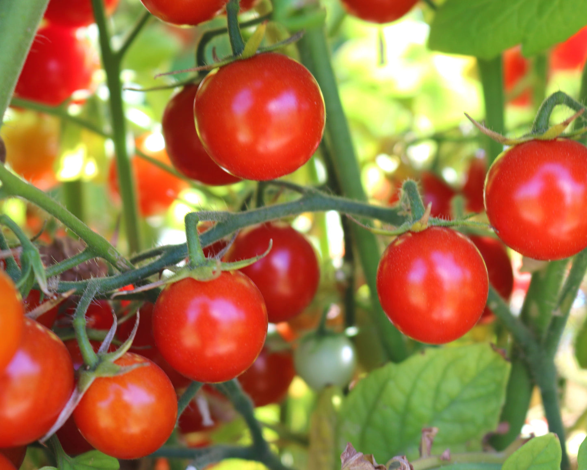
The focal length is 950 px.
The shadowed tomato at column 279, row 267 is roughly 25 mm across.
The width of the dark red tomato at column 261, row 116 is 28 mm.
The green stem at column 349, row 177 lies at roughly 260 mm from the camera.
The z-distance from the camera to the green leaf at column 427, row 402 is 249 mm.
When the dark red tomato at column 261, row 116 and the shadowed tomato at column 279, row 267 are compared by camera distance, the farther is the shadowed tomato.
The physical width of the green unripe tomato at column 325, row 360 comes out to 16 mm.
